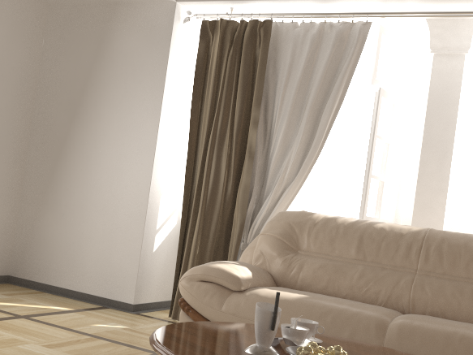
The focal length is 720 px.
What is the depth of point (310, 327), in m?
2.696
